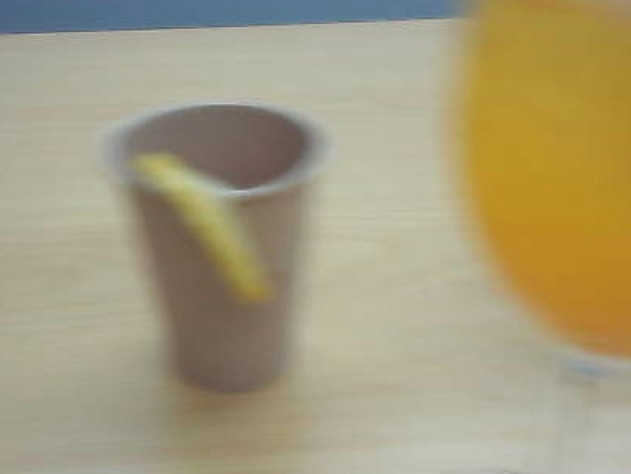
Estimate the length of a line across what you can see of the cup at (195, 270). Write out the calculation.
Physical span ≈ 10.5 cm
Endpoints: (179, 371), (222, 102)
Span in pixels = sqrt((222 - 179)^2 + (371 - 102)^2) = 272 px
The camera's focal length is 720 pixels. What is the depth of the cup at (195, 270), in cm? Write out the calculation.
Distance from the camera = focal length * physical span / span in pixels = 720 * 10.5 / 272 = 27.8 cm
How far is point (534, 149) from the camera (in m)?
0.12
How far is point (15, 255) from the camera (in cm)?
36.5
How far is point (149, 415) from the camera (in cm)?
27.8
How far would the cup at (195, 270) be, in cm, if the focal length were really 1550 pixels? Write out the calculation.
Distance from the camera = focal length * physical span / span in pixels = 1550 * 10.5 / 272 = 59.8 cm
